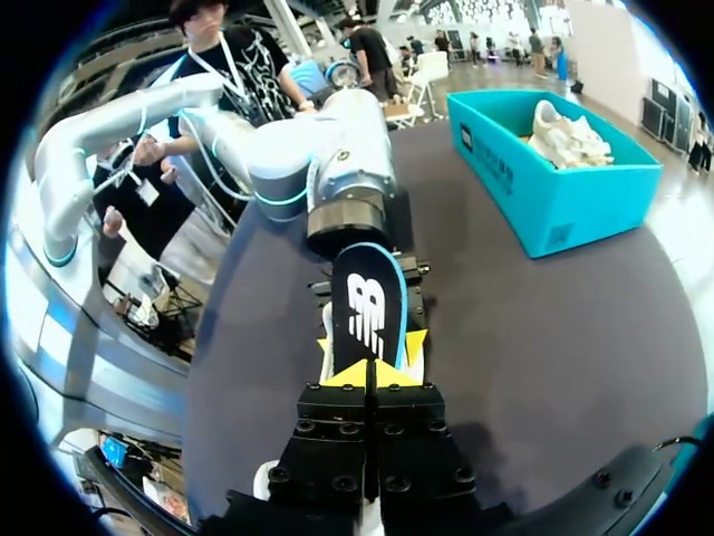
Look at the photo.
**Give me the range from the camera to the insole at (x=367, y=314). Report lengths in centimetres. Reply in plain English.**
The insole at (x=367, y=314) sits 16.2 cm from the camera.

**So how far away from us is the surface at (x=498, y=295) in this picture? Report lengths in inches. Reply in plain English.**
From where the picture was taken, the surface at (x=498, y=295) is about 10.3 in away.

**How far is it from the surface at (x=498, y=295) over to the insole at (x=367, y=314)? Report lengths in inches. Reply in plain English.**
Measured point to point, the surface at (x=498, y=295) and the insole at (x=367, y=314) are 7.4 in apart.

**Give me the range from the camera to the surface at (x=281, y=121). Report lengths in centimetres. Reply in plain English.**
The camera is separated from the surface at (x=281, y=121) by 26.7 cm.

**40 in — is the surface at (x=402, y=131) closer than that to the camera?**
Yes

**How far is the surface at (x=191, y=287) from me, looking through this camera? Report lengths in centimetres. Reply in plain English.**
The surface at (x=191, y=287) has a depth from the camera of 178.6 cm.

